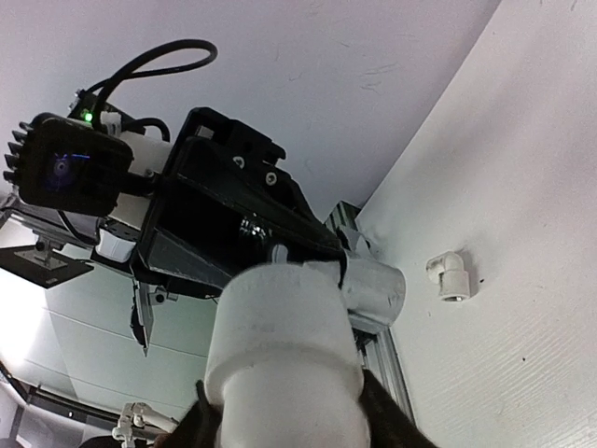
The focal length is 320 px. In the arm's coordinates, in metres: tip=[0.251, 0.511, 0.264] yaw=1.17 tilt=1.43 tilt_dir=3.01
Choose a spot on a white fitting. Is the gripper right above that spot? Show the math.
White fitting: at (446, 271)
Going straight down, the gripper lands at: (566, 388)
Offset right in the image ≈ -0.062 m
Offset up in the image ≈ 0.168 m
Image right, in the arm's axes = (cos(yaw), sin(yaw)) = (cos(1.17), sin(1.17)) = (0.390, 0.921)
Image up, in the arm's axes = (-sin(yaw), cos(yaw)) = (-0.921, 0.390)
Move = offset right · image right + offset up · image up = -0.062 · (0.390, 0.921) + 0.168 · (-0.921, 0.390) = (-0.179, 0.008) m
Target = tip + move = (0.251, 0.511) + (-0.179, 0.008) = (0.072, 0.519) m
Distance to move = √((-0.179)² + 0.008²) = 0.179 m
Lined up (within 0.02 m)? 0.179 ≥ 0.02, so no
